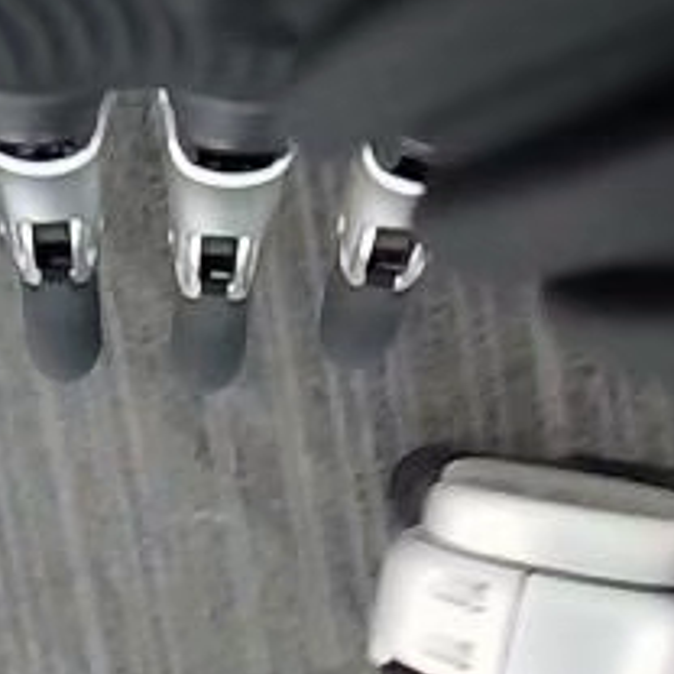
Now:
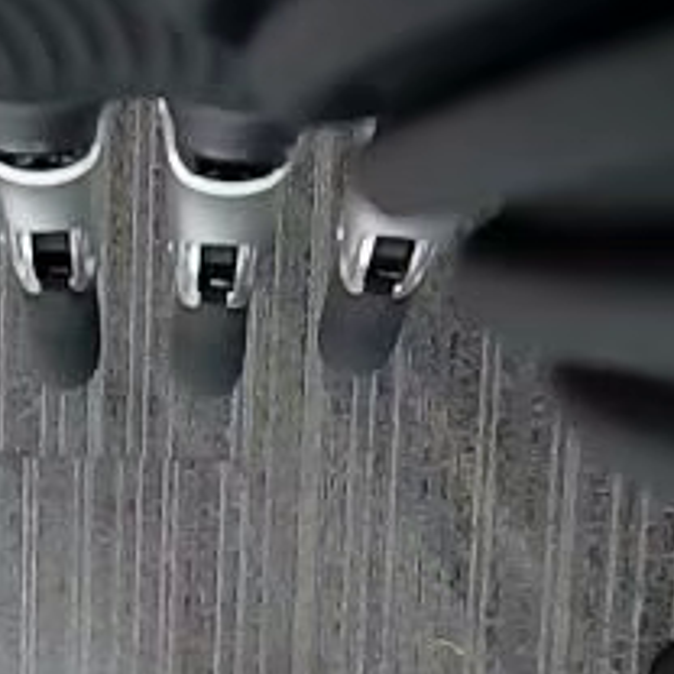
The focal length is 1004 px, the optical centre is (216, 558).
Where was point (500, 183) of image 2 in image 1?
on the gripper
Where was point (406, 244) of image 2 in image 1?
on the gripper
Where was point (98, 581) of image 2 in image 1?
out of view
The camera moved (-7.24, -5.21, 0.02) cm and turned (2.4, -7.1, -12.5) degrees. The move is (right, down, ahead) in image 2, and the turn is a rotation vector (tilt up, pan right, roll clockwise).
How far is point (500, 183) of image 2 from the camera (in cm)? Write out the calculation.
In image 1: it moves with the camera, so can't triangulate
Depth ≈ 7.2 cm
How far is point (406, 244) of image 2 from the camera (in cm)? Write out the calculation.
In image 1: it moves with the camera, so can't triangulate
Depth ≈ 18.3 cm
